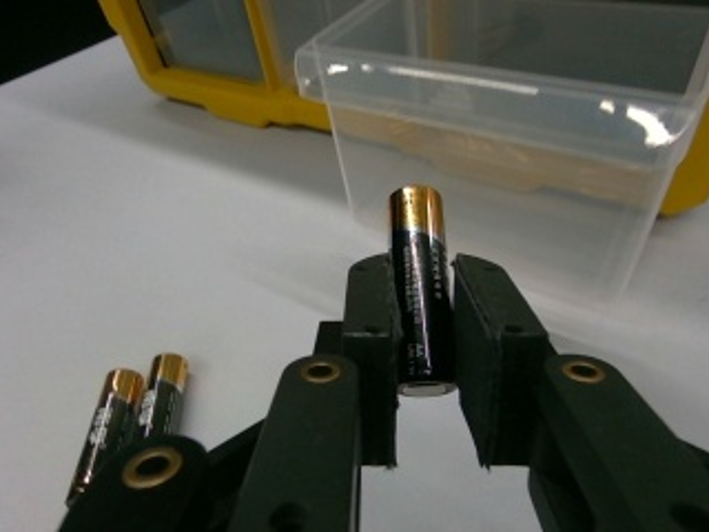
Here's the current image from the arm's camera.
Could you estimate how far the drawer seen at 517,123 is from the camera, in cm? 12.2 cm.
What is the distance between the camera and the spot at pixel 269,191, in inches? 11.2 in.
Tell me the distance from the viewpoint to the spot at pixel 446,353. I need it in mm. 95 mm.
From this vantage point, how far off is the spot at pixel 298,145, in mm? 317 mm.
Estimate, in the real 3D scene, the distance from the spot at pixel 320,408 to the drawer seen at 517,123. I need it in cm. 9.4 cm.
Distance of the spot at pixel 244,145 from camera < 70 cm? Yes.
